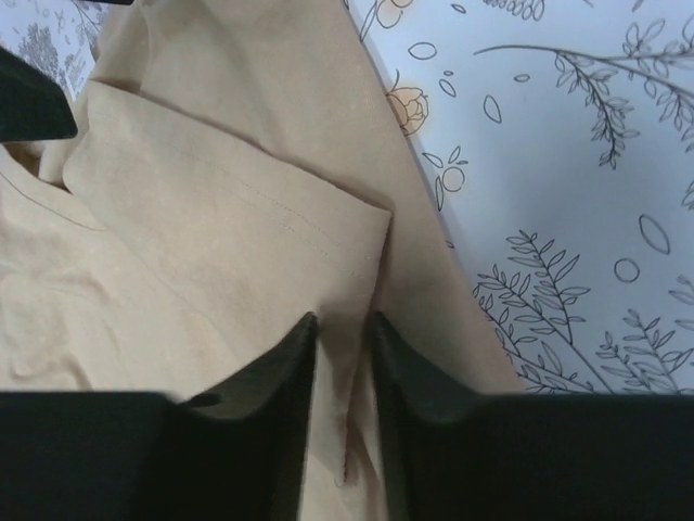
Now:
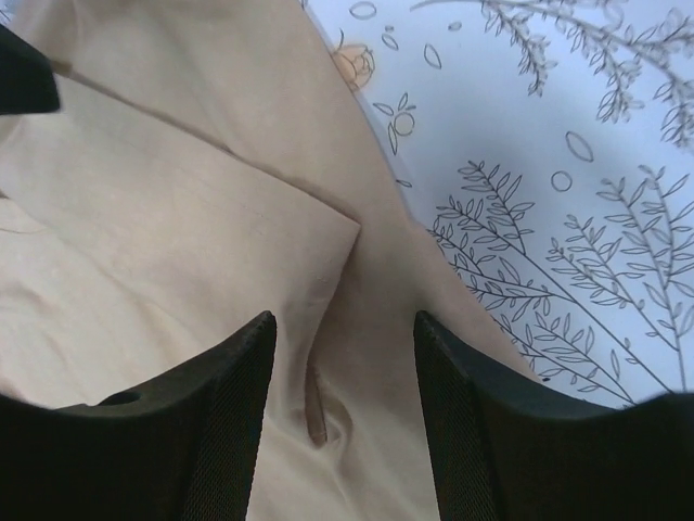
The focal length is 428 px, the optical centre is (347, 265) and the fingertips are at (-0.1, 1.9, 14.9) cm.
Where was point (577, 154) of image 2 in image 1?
[650, 242]
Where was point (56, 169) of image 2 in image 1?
[114, 176]
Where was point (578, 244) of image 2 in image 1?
[637, 345]
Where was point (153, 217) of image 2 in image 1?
[196, 219]
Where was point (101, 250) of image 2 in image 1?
[150, 252]
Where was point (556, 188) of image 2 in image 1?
[619, 277]
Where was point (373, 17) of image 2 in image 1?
[433, 59]
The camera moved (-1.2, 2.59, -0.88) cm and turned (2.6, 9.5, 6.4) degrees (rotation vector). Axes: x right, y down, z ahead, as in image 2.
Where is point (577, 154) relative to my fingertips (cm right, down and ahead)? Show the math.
In image 1: (650, 242)
Lens distortion: small
With the camera's turn undone = (650, 242) rotated by (-2.6, -9.5, -6.4) degrees = (550, 236)
Disparity in y = 236 − 154 = 82 px
Pixels from centre = 236 − 265 = -29 px
Depth = (focal length × move down − pixels from centre × move ahead) ÷ disparity = (428 × 2.59 − (-29) × (-0.88)) ÷ 82 = (1108.52 − 25.52) ÷ 82 = 1083 ÷ 82 = 13.2 cm
Right of the camera = (x − centre x) × depth ÷ focal length = (577 − 347) × 13.2 ÷ 428 = 7.1 cm
Down from the camera = (y − centre y) × depth ÷ focal length = (154 − 265) × 13.2 ÷ 428 = -3.4 cm
From the fingertips = (right, down, depth) − fingertips = (7.1, -3.4, 13.2) − (-0.1, 1.9, 14.9) = (7.2, -5.3, -1.7) cm
Between the fingers? no
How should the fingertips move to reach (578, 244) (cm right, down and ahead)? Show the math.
In image 1: (637, 345)
Lens distortion: small
With the camera's turn undone = (637, 345) rotated by (-2.6, -9.5, -6.4) degrees = (552, 331)
Disparity in y = 331 − 244 = 87 px
Pixels from centre = 331 − 265 = 66 px
Depth = (focal length × move down − pixels from centre × move ahead) ÷ disparity = (428 × 2.59 − 66 × (-0.88)) ÷ 87 = (1108.52 − (-58.08)) ÷ 87 = 1166.6 ÷ 87 = 13.4 cm
Right of the camera = (x − centre x) × depth ÷ focal length = (578 − 347) × 13.4 ÷ 428 = 7.2 cm
Down from the camera = (y − centre y) × depth ÷ focal length = (244 − 265) × 13.4 ÷ 428 = -0.7 cm
From the fingertips = (right, down, depth) − fingertips = (7.2, -0.7, 13.4) − (-0.1, 1.9, 14.9) = (7.3, -2.6, -1.5) cm
Between the fingers? no
